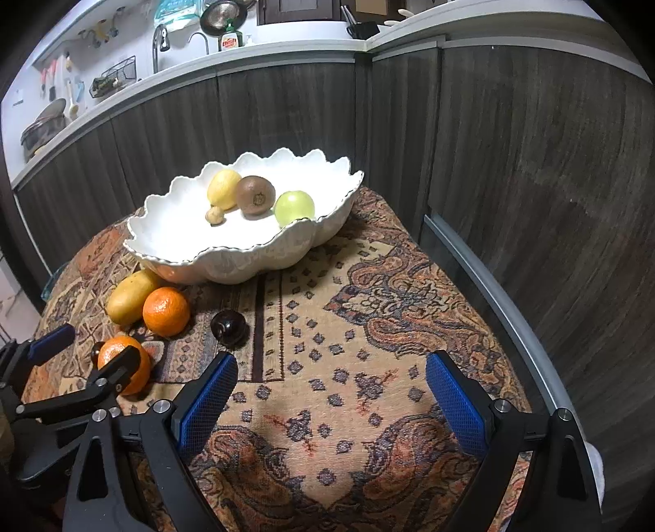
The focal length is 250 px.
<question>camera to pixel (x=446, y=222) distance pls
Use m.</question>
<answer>0.395 meters</answer>
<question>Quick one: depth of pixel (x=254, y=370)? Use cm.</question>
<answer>16.7 centimeters</answer>
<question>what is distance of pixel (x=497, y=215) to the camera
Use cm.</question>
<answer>26.6 centimeters</answer>
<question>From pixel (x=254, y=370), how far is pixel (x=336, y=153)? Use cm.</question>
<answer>72.2 centimeters</answer>
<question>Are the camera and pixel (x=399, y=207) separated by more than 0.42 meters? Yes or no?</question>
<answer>Yes</answer>
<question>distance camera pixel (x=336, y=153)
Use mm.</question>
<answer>716 millimeters</answer>
